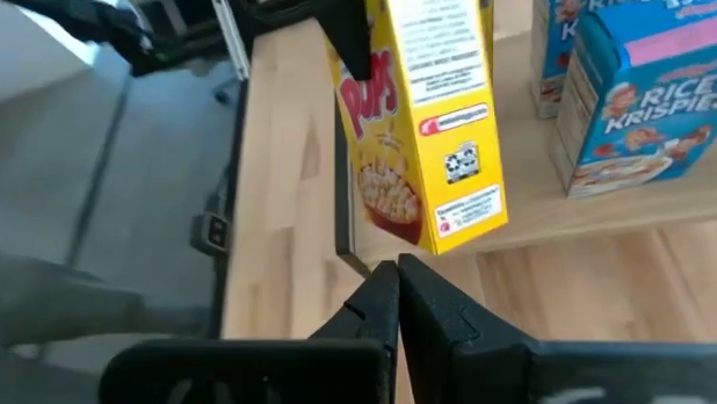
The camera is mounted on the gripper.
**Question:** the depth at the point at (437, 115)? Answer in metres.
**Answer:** 0.15

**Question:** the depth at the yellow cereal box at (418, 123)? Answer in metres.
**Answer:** 0.15

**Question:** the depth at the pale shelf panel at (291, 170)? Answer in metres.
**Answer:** 0.55

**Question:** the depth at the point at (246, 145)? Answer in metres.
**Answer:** 0.60

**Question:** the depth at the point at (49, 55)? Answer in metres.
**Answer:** 2.54

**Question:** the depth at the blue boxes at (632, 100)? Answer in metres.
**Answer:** 0.18

